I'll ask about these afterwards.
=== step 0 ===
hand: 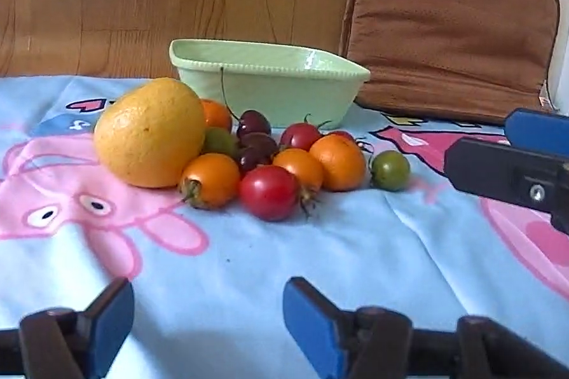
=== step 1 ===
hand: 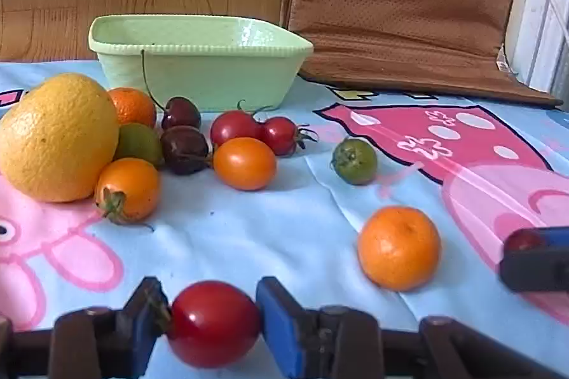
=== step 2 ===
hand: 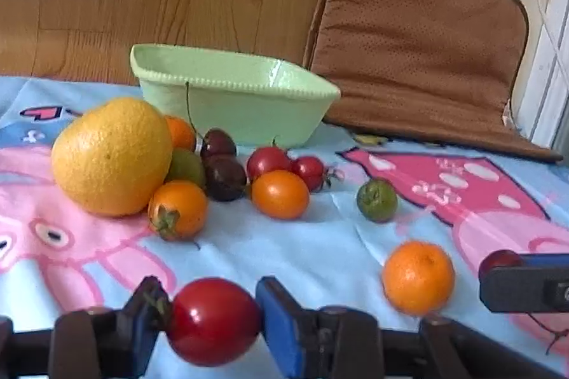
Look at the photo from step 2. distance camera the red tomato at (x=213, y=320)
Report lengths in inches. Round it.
About 5 inches.
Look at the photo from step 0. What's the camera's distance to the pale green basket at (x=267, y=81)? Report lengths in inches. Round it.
About 15 inches.
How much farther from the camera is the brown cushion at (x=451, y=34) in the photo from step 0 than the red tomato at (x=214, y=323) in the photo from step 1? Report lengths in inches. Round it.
18 inches.
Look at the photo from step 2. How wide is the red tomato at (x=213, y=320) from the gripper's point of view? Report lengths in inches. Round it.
About 1 inch.
